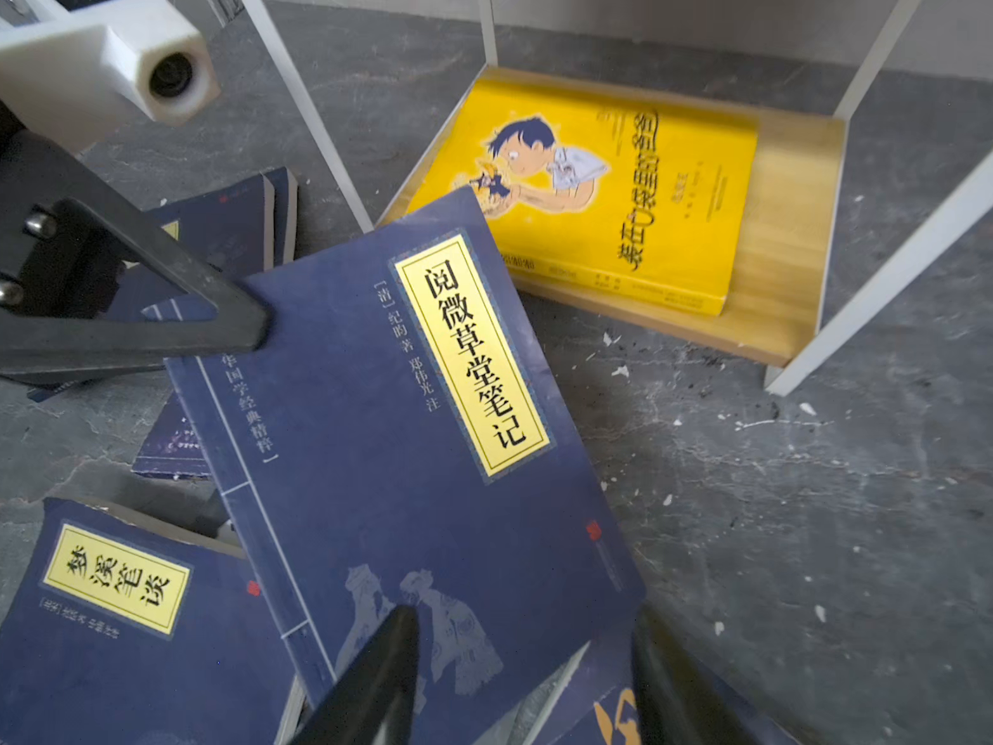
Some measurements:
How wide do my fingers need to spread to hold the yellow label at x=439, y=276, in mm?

30

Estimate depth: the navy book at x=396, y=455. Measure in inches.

6.6

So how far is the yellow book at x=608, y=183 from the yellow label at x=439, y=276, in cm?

15.6

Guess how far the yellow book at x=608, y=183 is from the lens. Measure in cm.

28.0

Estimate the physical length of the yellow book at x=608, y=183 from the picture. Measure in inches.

8.2

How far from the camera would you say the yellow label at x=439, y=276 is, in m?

0.180

